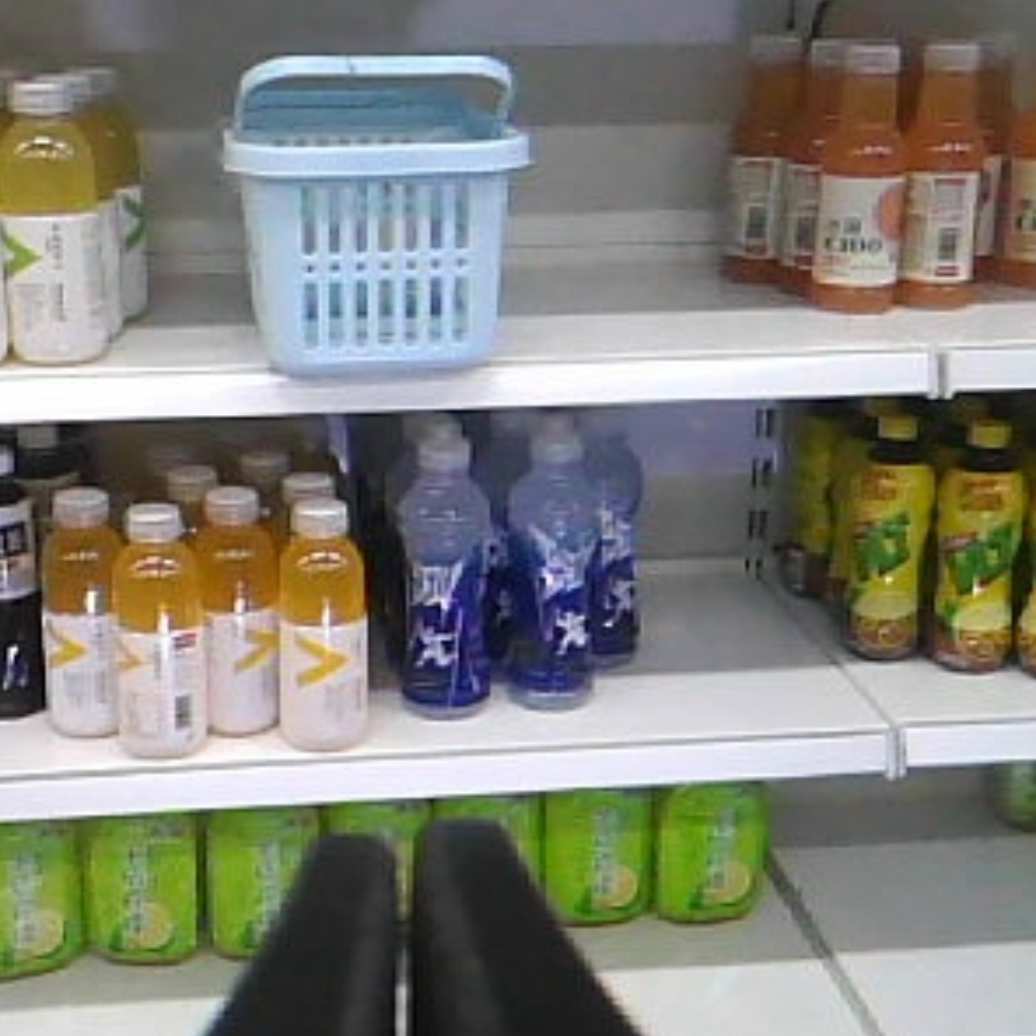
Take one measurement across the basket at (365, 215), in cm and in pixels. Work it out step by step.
Actual size ≈ 16.4 cm
Endpoints: (246, 215), (502, 215)
Size in pixels = 502 − 246 = 256 px
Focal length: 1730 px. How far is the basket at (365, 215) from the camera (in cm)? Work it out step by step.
Distance from the camera = focal length × actual size / size in pixels = 1730 × 16.4 / 256 = 110.8 cm
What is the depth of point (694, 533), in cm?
163.2
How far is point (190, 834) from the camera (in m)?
1.431
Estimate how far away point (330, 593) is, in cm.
123.8
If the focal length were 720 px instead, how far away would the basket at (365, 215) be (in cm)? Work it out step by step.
Distance from the camera = focal length × actual size / size in pixels = 720 × 16.4 / 256 = 46.1 cm
